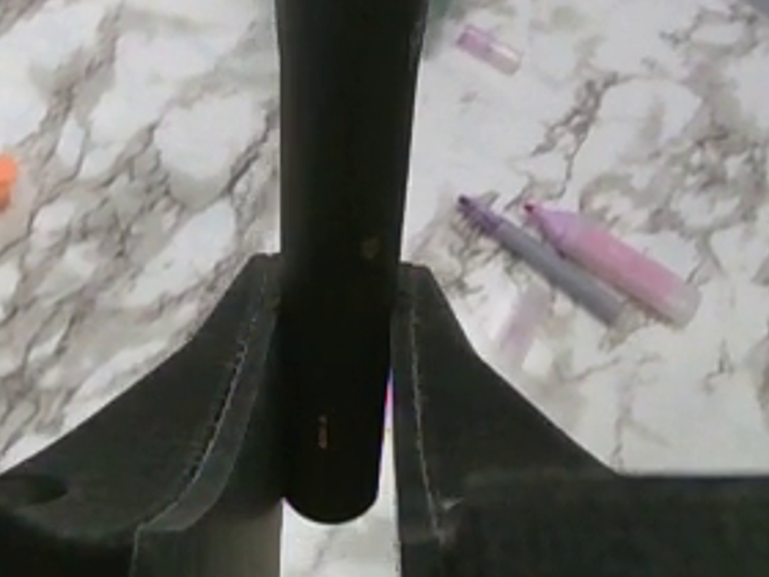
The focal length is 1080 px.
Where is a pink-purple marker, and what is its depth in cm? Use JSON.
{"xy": [655, 287], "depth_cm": 56.8}
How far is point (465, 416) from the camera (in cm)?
9.0
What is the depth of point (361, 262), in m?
0.115
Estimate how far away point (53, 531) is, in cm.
4.3
